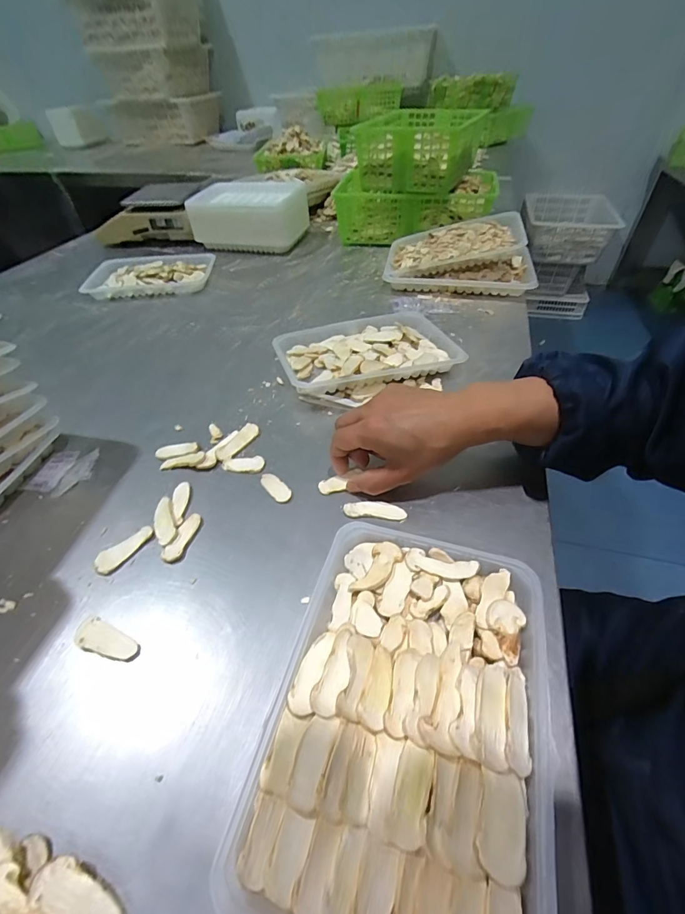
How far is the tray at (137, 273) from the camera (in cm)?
80.2
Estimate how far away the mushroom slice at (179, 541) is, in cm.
35.8
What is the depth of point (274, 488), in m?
0.392
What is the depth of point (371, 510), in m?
0.367
